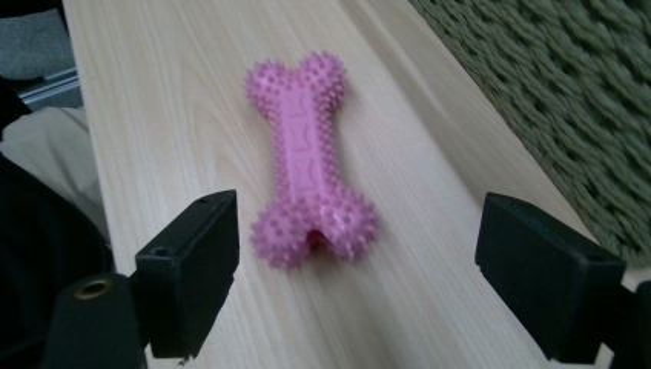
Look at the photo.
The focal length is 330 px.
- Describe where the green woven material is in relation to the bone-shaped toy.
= To its upper right
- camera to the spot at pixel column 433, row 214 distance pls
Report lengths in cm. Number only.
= 17.3
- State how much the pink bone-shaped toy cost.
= Can't tell from the photo
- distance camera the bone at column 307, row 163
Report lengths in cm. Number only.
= 15.8
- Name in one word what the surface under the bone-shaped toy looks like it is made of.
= Wood
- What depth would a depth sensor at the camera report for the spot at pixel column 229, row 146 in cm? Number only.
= 19.8
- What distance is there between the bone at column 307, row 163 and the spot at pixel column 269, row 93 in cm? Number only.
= 5.0
